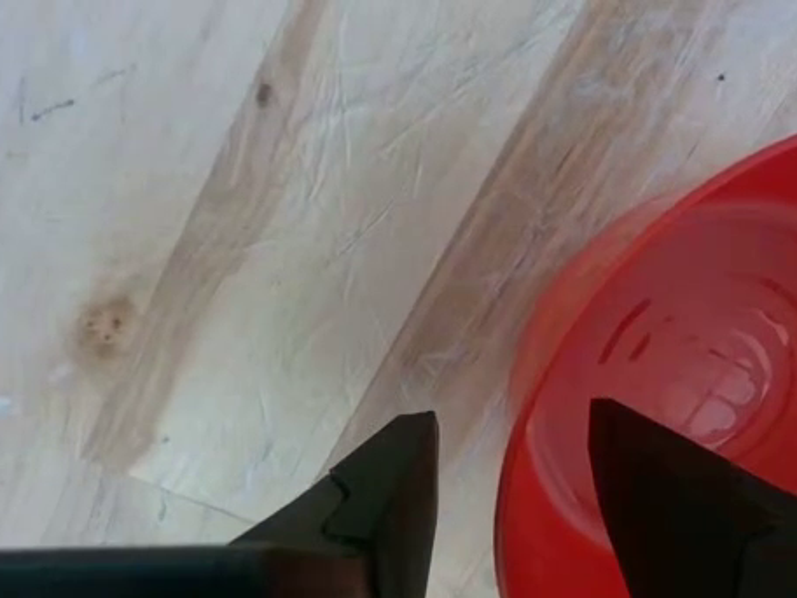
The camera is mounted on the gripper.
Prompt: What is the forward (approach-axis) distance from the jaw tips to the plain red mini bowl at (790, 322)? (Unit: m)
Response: 0.025 metres

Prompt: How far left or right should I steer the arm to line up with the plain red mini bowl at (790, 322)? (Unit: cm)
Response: 6.7 centimetres to the right

